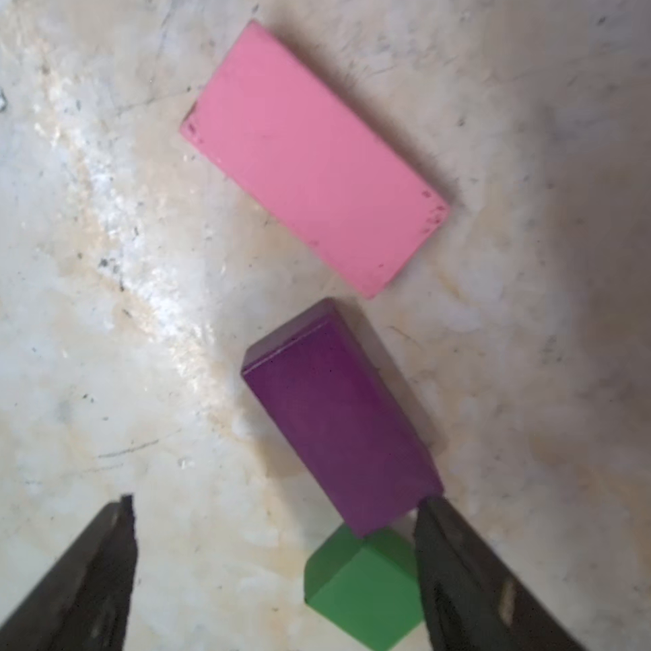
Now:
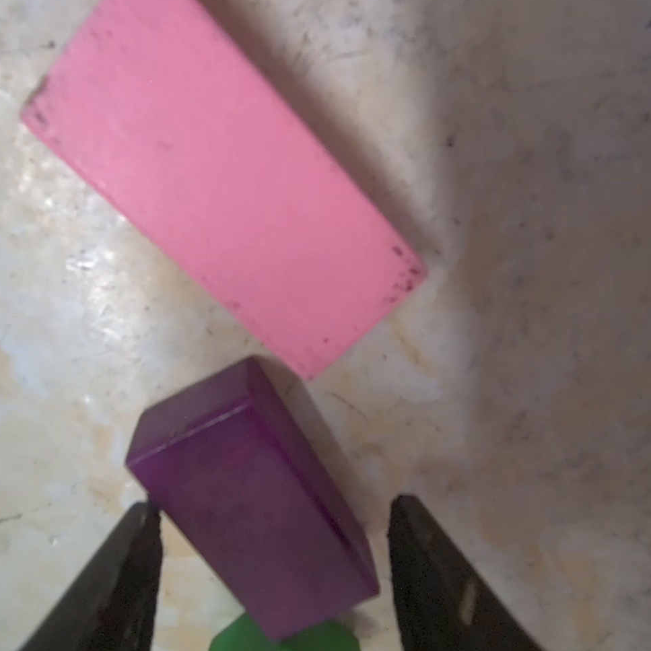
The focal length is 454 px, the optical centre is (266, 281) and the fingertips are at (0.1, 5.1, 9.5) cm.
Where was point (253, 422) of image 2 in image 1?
[331, 336]
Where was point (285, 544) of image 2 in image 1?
[361, 445]
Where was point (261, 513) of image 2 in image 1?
[340, 417]
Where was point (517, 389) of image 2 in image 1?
[543, 315]
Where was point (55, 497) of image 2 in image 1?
[184, 423]
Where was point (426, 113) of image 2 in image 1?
[441, 104]
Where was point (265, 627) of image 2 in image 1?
[351, 525]
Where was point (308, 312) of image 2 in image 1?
[365, 246]
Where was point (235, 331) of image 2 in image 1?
[314, 279]
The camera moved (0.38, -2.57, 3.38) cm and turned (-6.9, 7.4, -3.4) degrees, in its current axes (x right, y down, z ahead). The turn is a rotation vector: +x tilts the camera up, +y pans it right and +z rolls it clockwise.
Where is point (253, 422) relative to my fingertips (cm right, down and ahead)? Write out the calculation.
In image 1: (331, 336)
Lens distortion: small
Without the rotation = (331, 336) rotated by (6.9, -7.4, 3.4) degrees = (270, 283)
Shift in y = 283 − 422 = -139 px
Pixels from centre = 283 − 281 = 2 px
Depth = (focal length × move down − pixels from centre × move ahead) ÷ shift = (454 × (-2.57) − 2 × 3.38) ÷ (-139) = (-1166.78 − 6.76) ÷ (-139) = -1173.54 ÷ (-139) = 8.4 cm
Right of the camera = (x − centre x) × depth ÷ focal length = (253 − 266) × 8.4 ÷ 454 = -0.2 cm
Down from the camera = (y − centre y) × depth ÷ focal length = (422 − 281) × 8.4 ÷ 454 = 2.6 cm
Offset = (right, down, depth) − fingertips = (-0.2, 2.6, 8.4) − (0.1, 5.1, 9.5) = (-0.3, -2.5, -1.1) cm
Between the fingers? no
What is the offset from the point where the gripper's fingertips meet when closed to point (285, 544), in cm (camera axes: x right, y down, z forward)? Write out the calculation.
In image 1: (361, 445)
Lens distortion: small
Without the rotation = (361, 445) rotated by (6.9, -7.4, 3.4) degrees = (291, 387)
Shift in y = 387 − 544 = -157 px
Pixels from centre = 387 − 281 = 106 px
Depth = (focal length × move down − pixels from centre × move ahead) ÷ shift = (454 × (-2.57) − 106 × 3.38) ÷ (-157) = (-1166.78 − 358.28) ÷ (-157) = -1525.06 ÷ (-157) = 9.7 cm
Right of the camera ≈ 0.4 cm
Down from the camera ≈ 5.3 cm
Offset = (right, down, depth) − fingertips = (0.4, 5.3, 9.7) − (0.1, 5.1, 9.5) = (0.3, 0.2, 0.2) cm
Between the fingers? yes
